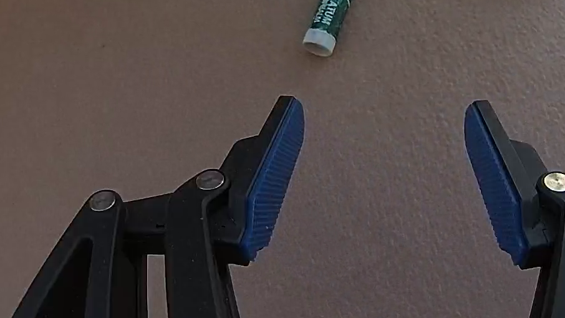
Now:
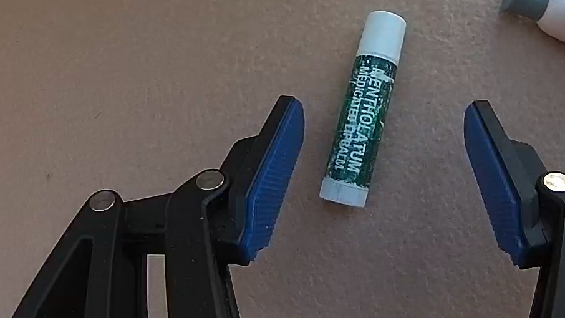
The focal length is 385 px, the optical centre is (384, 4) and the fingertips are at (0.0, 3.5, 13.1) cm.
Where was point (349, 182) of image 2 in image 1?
[321, 29]
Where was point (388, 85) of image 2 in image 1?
out of view
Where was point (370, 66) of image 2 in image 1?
out of view
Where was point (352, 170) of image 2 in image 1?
[324, 22]
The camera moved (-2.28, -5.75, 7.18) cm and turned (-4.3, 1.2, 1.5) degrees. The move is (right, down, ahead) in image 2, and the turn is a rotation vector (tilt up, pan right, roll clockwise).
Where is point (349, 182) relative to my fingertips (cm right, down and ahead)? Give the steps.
Match in image 1: (321, 29)
Lens distortion: too large to triangulate
Depth by eye ≈ 11.4 cm
Right of the camera ≈ -1.1 cm
Down from the camera ≈ 5.7 cm
From the fingertips = (right, down, depth) - fingertips = (-1.1, 5.7, 11.4) - (0.0, 3.5, 13.1) = (-1.1, 2.2, -1.7) cm
Between the fingers? maybe
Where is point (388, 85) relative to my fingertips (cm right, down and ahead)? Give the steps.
Match in image 1: out of view, so can't triangulate
Depth by eye ≈ 13.2 cm
Right of the camera = (x - centre x) × depth / focal length = (388 - 384) × 13.2 / 385 = 0.1 cm
Down from the camera = (y - centre y) × depth / focal length = (85 - 4) × 13.2 / 385 = 2.8 cm
From the fingertips = (right, down, depth) - fingertips = (0.1, 2.8, 13.2) - (0.0, 3.5, 13.1) = (0.1, -0.7, 0.1) cm
Between the fingers? yes
